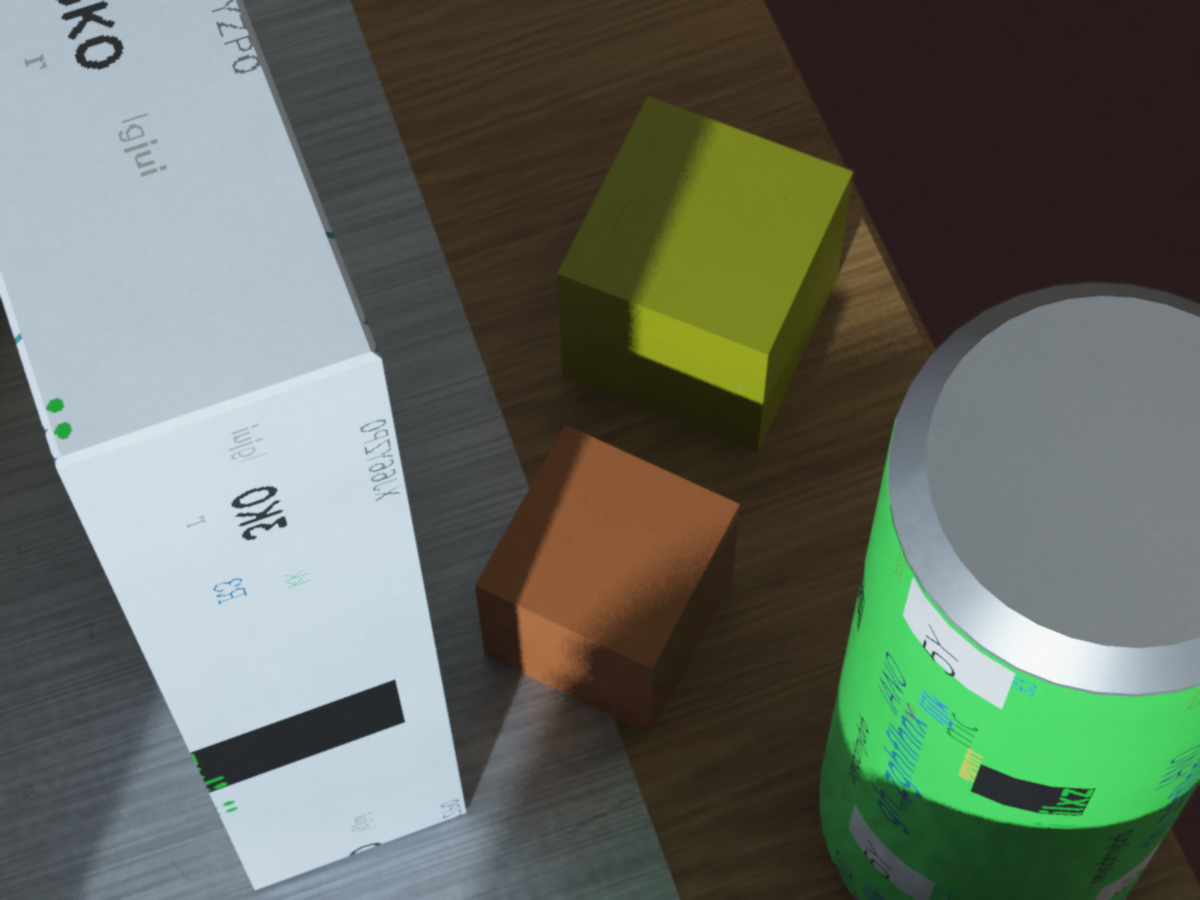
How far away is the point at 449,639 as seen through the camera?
44.4cm

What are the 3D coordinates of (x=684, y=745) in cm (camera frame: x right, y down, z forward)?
(1.4, 4.8, 43.6)

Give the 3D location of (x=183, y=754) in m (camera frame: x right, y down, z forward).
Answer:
(-0.068, 0.050, 0.436)

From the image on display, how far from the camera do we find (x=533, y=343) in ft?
1.534

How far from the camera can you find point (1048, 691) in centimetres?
30.6

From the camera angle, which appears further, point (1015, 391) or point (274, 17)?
point (274, 17)

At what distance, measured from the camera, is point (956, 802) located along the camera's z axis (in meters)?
0.352

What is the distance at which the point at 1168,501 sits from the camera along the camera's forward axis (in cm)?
30.7

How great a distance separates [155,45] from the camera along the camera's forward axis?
299mm

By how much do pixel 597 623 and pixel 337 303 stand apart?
0.136 m

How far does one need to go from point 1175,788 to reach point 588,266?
0.136 m

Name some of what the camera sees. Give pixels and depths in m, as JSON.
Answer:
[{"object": "box", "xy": [221, 419], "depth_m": 0.282}]

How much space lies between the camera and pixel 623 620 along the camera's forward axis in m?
0.412

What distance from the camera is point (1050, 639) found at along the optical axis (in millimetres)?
301

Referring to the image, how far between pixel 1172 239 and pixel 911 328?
1025mm

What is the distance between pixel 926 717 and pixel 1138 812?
0.115 feet

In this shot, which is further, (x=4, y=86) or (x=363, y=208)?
(x=363, y=208)

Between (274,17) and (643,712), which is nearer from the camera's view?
(643,712)
